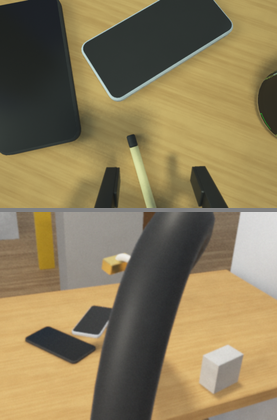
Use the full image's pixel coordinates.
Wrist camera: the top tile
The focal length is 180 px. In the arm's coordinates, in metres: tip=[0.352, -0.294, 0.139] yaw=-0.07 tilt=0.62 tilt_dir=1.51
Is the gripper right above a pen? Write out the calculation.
Pen: pixel (141, 171)
Where the gripper would land if lowered vertically: (150, 162)
Error right in the image: about -0.008 m
Error up in the image: about -0.008 m
Image right, in the arm's axes = (cos(yaw), sin(yaw)) = (cos(-0.07), sin(-0.07)) = (0.998, -0.070)
Image up, in the arm's axes = (-sin(yaw), cos(yaw)) = (0.070, 0.998)
Move = error right * image right + error up * image up = -0.008 * (0.998, -0.070) + (-0.008) * (0.070, 0.998) = (-0.009, -0.007) m
New position = tip + move = (0.352, -0.294) + (-0.009, -0.007) = (0.343, -0.301) m
Distance to move = sqrt((-0.009)^2 + (-0.007)^2) = 0.011 m
Lined up (within 0.02 m)? 0.011 < 0.02, so yes
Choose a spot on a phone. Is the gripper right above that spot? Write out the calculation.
Phone: pixel (153, 43)
Where the gripper would land if lowered vertically: (150, 162)
Error right in the image: about 0.005 m
Error up in the image: about 0.110 m
Image right, in the arm's axes = (cos(yaw), sin(yaw)) = (cos(-0.07), sin(-0.07)) = (0.998, -0.070)
Image up, in the arm's axes = (-sin(yaw), cos(yaw)) = (0.070, 0.998)
Move = error right * image right + error up * image up = 0.005 * (0.998, -0.070) + 0.110 * (0.070, 0.998) = (0.013, 0.109) m
New position = tip + move = (0.352, -0.294) + (0.013, 0.109) = (0.365, -0.185) m
Distance to move = sqrt(0.013^2 + 0.109^2) = 0.110 m
Lined up (within 0.02 m)? 0.110 >= 0.02, so no
